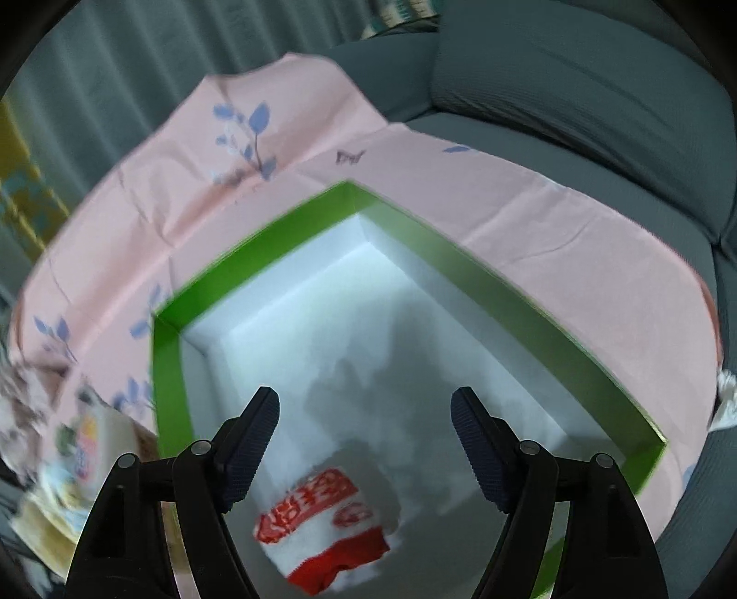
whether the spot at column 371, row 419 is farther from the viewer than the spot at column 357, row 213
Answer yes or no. No.
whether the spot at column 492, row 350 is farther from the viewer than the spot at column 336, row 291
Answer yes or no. No.
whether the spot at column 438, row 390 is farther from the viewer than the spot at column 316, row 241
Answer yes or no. No.
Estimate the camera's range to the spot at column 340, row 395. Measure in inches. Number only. 7.6
